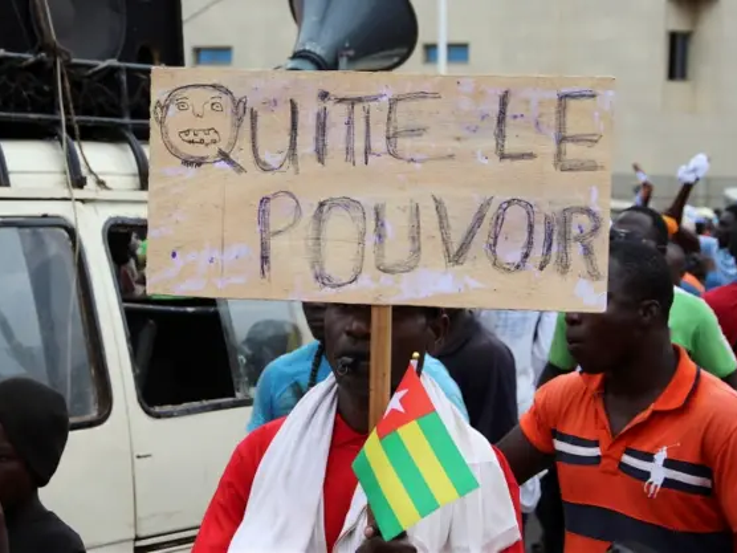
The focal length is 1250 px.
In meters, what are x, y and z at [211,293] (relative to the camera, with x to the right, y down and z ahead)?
(-0.30, 0.03, 2.36)

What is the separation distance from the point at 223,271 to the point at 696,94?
89.2 feet

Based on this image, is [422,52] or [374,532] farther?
[422,52]

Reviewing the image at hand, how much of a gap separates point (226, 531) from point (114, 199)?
2240 mm

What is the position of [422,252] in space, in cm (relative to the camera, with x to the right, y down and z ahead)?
(10, -4, 235)

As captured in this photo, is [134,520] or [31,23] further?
[31,23]

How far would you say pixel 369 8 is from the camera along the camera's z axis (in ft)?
19.4

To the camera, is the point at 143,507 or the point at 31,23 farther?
the point at 31,23

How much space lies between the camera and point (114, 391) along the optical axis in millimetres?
4018

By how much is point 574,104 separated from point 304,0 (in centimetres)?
374

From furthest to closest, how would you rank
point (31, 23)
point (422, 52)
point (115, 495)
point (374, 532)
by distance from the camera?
point (422, 52) > point (31, 23) > point (115, 495) > point (374, 532)

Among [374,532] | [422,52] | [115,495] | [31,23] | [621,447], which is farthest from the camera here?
[422,52]

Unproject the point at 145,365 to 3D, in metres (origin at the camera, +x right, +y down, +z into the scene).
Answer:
(-0.84, 0.34, 4.71)

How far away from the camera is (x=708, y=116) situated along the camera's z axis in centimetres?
2805

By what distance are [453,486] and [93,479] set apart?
2008 mm

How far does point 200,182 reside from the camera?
236cm

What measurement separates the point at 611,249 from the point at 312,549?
1169mm

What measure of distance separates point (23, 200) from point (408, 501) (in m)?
2.30

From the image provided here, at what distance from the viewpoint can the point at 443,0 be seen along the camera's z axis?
49.7 ft

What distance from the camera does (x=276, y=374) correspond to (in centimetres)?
350

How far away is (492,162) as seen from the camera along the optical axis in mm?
2351

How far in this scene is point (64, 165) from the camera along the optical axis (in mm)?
4251

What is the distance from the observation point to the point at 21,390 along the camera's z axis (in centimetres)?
303
